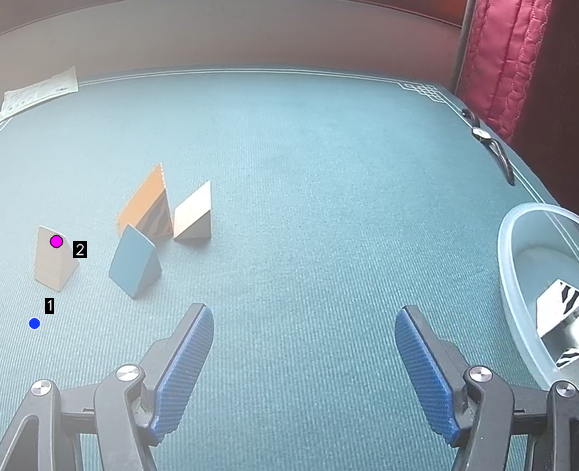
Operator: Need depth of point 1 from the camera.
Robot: 15.5 centimetres
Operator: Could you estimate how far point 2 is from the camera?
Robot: 17.2 centimetres
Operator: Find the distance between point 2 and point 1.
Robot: 5.7 centimetres
